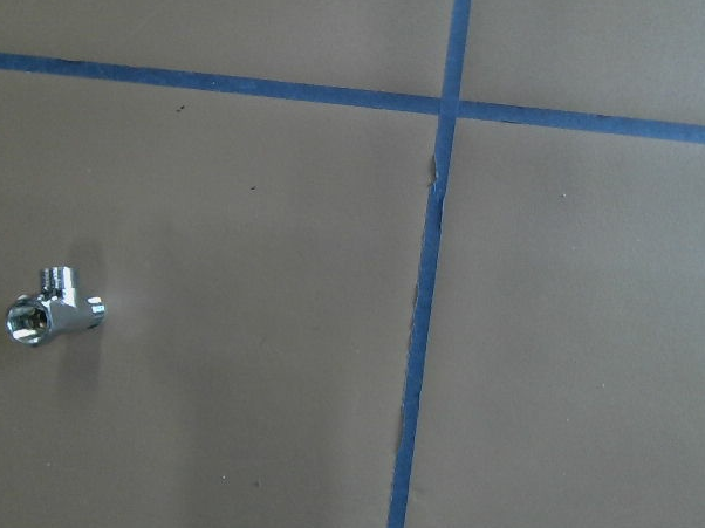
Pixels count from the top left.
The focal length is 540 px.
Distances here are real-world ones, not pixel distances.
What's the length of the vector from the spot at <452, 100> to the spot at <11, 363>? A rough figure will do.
about 315 millimetres
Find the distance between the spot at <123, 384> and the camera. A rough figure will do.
about 334 millimetres
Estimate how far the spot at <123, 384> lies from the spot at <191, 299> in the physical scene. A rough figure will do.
about 68 millimetres
